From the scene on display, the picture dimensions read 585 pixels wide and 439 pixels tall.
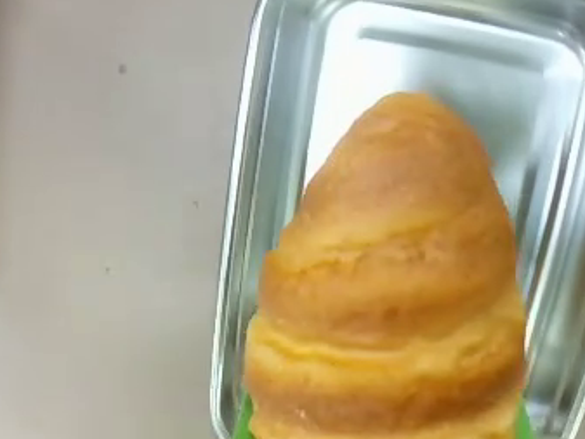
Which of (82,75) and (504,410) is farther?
(82,75)

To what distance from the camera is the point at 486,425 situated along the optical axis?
3.94 inches

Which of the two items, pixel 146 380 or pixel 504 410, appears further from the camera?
pixel 146 380

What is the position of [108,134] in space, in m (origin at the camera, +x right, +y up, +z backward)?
(-0.077, 0.035, -0.252)

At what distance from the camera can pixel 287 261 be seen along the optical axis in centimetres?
10.9

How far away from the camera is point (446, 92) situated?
0.744 ft

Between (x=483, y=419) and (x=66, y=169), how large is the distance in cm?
21.3

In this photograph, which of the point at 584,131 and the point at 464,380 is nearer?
the point at 464,380

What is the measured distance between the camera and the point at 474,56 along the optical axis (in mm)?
221

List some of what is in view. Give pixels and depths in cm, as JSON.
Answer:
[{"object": "steel pan", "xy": [249, 153], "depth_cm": 19.3}, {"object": "croissant", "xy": [387, 353], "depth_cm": 9.9}]

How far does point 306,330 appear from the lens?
0.341 ft

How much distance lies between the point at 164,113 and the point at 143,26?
36 mm

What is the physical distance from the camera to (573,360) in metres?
0.20

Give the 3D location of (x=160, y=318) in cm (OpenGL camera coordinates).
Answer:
(-5.8, -4.3, -26.9)

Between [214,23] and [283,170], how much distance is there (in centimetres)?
6.5

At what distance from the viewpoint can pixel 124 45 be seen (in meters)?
0.24

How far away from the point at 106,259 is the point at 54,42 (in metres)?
0.10

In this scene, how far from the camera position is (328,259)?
10.3cm
